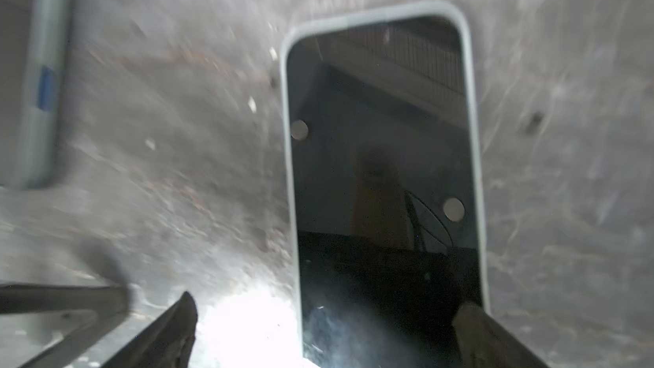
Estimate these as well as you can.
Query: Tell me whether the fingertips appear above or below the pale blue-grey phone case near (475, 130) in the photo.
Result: below
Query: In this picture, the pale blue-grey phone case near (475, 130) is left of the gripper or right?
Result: right
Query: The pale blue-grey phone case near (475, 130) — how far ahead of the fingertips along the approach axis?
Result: 0.04m
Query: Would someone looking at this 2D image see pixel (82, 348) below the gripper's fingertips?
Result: yes
